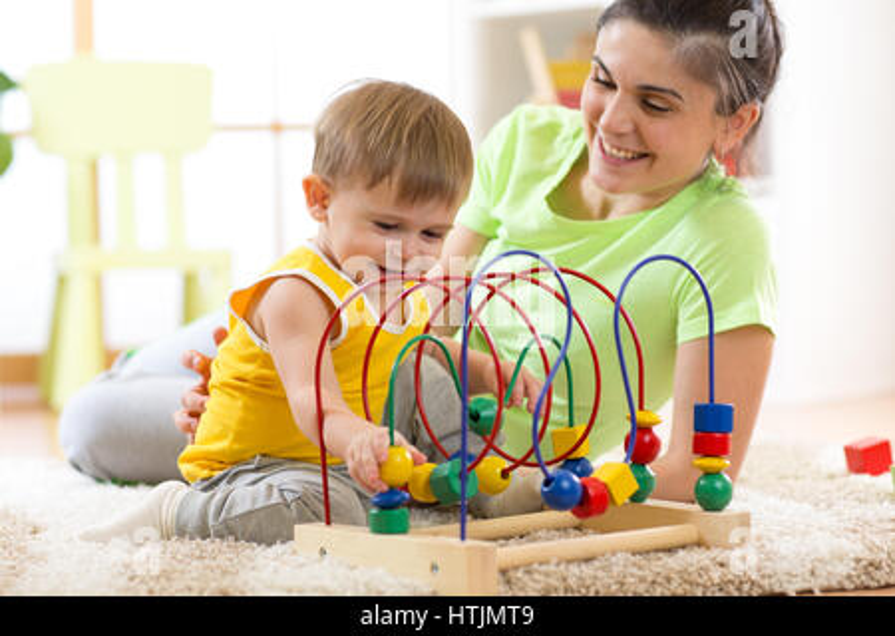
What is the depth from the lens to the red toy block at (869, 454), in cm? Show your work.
Edges: (844, 456), (892, 456)
Real span parallel to the image plane ≈ 5.2 cm
Span in pixels = 892 - 844 = 48 px
Focal length ≈ 2310 px
Distance from the camera = focal length × real span / span in pixels = 2310 × 5.2 / 48 = 250.2 cm
